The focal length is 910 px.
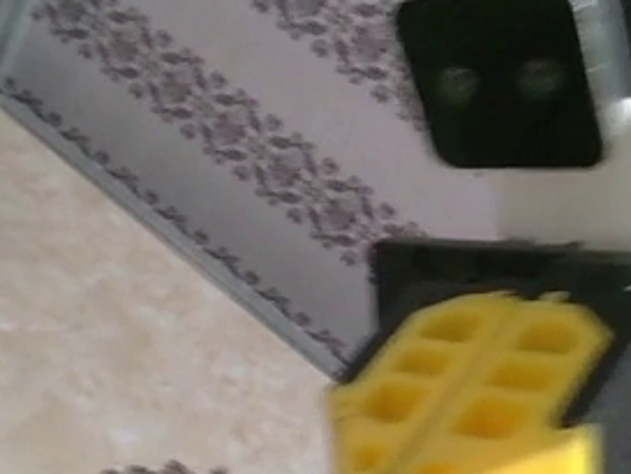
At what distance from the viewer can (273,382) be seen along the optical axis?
2.233 ft

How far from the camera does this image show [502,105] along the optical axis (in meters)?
0.190

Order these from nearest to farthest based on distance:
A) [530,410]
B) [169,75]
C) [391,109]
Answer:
[530,410]
[391,109]
[169,75]

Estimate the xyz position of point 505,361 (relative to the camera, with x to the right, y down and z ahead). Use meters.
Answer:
(0.033, 0.022, 0.165)

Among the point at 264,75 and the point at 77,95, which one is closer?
the point at 264,75

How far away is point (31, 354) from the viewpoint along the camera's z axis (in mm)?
574

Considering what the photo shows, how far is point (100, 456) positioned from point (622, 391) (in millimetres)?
444

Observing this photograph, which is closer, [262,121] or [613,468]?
[613,468]

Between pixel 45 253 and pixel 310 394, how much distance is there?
0.226 metres

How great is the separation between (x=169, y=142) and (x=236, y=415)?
280 mm

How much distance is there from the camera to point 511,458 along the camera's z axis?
0.143 meters

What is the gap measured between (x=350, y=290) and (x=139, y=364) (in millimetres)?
230

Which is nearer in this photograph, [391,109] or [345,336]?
[391,109]

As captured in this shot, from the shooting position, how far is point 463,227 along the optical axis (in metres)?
0.732

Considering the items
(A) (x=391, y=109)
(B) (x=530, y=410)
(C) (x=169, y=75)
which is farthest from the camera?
(C) (x=169, y=75)

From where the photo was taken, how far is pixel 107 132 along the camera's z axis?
826 millimetres

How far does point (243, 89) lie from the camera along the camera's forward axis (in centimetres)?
76.0

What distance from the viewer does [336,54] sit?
720mm

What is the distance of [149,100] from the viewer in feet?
2.617

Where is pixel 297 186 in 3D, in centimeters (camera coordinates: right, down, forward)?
(-1.7, -4.2, 77.4)

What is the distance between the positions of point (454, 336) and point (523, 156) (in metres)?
0.041

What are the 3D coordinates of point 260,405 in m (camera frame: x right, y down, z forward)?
(-0.041, 0.122, 0.653)

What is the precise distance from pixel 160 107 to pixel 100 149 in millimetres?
82
